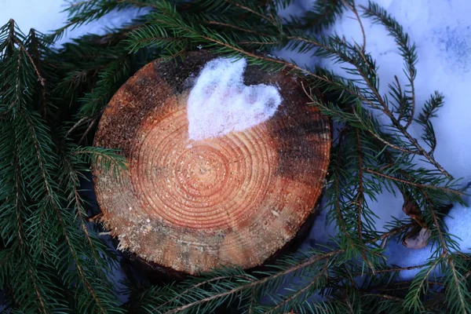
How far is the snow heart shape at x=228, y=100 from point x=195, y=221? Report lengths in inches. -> 5 inches.
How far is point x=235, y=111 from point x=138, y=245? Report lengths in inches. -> 6 inches.
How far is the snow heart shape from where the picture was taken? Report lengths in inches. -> 25 inches.
